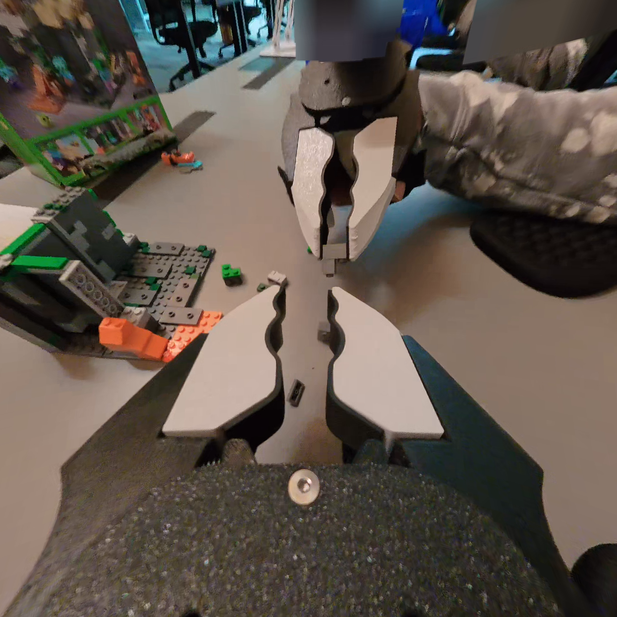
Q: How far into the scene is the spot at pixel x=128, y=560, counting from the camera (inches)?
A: I'd estimate 1.6 inches.
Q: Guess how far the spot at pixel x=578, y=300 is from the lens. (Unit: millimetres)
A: I'd estimate 230 millimetres.
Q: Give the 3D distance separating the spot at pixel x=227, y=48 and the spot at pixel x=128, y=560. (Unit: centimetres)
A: Best guess: 516.0 centimetres.
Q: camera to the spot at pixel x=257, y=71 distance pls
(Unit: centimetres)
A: 71.5 centimetres.
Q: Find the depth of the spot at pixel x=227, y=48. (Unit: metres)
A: 3.561 metres, roughly.
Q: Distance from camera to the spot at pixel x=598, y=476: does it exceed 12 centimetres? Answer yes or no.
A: Yes.
